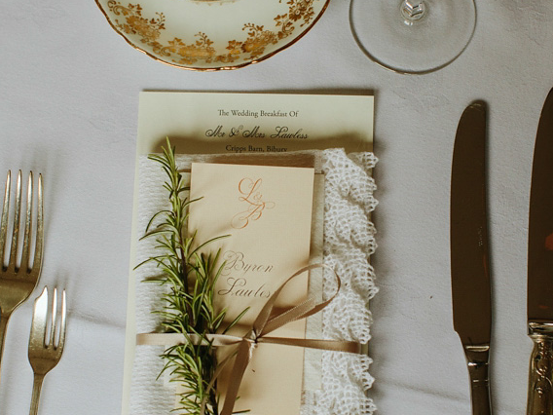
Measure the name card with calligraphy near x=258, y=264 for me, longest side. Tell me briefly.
It's 143 mm long.
